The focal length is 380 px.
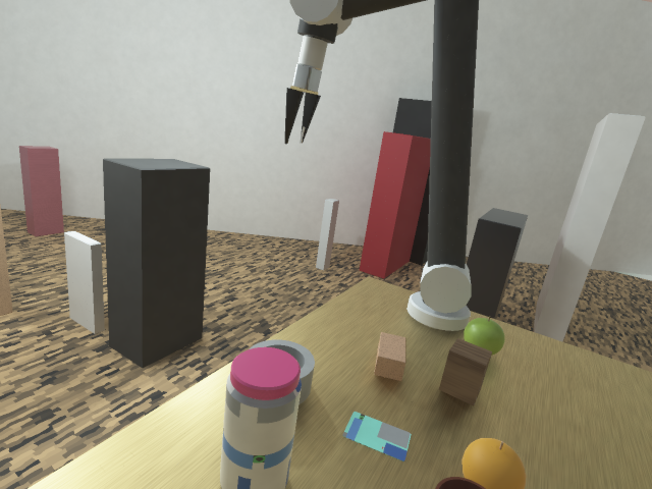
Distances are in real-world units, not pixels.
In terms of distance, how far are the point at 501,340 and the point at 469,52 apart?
0.561 metres

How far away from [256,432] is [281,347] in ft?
0.821

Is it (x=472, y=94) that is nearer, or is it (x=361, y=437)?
(x=361, y=437)

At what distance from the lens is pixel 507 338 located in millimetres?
853

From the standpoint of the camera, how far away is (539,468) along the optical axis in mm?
510

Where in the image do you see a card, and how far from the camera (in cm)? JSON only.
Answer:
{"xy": [378, 435], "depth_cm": 52.4}

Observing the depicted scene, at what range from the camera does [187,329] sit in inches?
69.28

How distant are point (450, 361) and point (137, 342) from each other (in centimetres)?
139.2

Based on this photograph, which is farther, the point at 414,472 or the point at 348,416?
the point at 348,416

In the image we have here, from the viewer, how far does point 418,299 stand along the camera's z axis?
0.908 m

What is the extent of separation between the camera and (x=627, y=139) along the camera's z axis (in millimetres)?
1938

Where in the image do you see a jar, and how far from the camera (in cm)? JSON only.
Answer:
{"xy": [260, 420], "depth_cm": 36.6}

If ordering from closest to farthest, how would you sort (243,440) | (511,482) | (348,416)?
(243,440) → (511,482) → (348,416)

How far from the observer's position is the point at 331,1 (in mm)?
742

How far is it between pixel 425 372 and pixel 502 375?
0.506 feet

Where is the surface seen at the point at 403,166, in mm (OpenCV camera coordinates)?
(560, -560, 2726)

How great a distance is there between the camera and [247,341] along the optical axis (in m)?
1.891

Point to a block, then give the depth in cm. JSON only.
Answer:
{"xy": [465, 371], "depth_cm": 61.1}

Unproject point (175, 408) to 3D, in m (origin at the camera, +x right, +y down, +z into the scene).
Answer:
(-0.207, 0.225, 0.522)

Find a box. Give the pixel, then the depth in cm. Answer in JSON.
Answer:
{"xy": [390, 357], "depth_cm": 64.7}

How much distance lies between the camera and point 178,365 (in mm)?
1649
